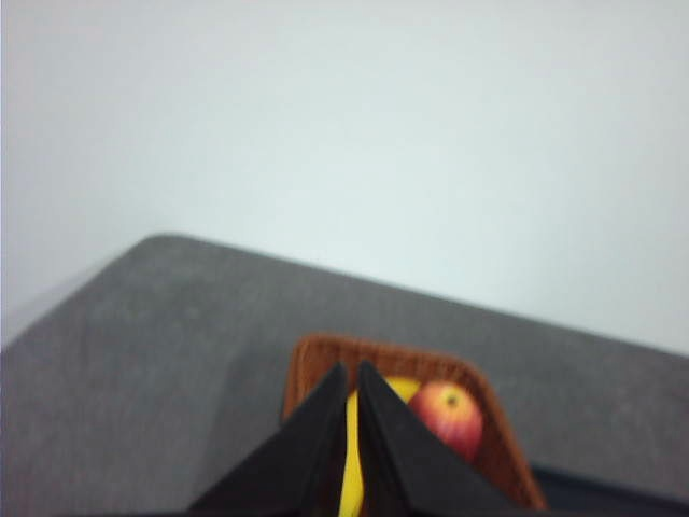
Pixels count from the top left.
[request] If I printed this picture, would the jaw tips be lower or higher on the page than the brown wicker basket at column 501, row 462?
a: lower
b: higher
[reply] b
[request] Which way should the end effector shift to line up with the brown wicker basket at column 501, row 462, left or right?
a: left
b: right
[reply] b
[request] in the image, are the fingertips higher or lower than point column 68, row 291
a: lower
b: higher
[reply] a
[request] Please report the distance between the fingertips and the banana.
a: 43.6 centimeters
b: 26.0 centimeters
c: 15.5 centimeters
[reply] b
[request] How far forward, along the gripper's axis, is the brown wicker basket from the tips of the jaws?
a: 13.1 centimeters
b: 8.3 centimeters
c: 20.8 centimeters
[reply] c
